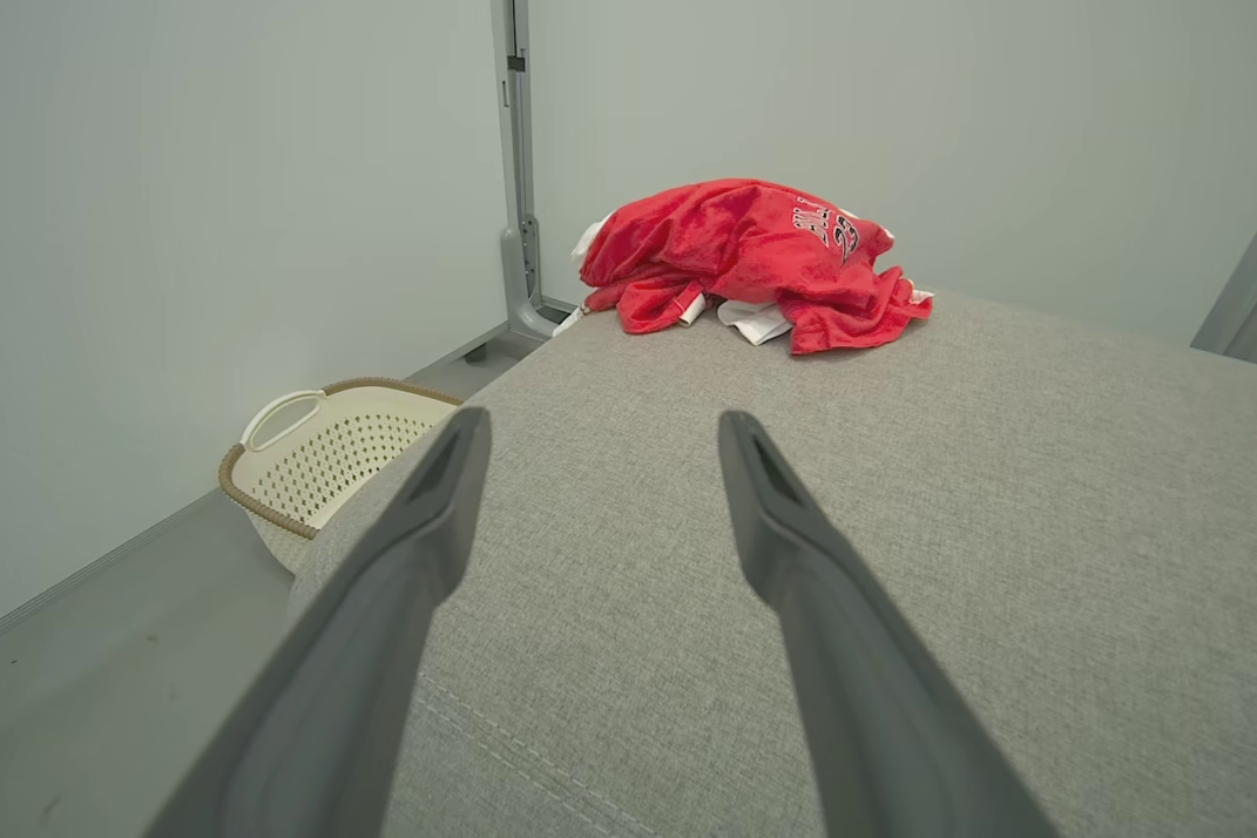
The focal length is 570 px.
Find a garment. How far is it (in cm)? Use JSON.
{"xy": [745, 241], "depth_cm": 39.1}
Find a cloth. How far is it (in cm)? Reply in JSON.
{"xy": [1074, 490], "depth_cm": 26.6}
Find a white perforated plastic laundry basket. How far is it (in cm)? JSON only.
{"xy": [291, 475], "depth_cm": 70.4}
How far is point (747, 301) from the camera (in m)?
0.395
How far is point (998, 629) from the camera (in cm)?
21.4
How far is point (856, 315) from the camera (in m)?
0.386
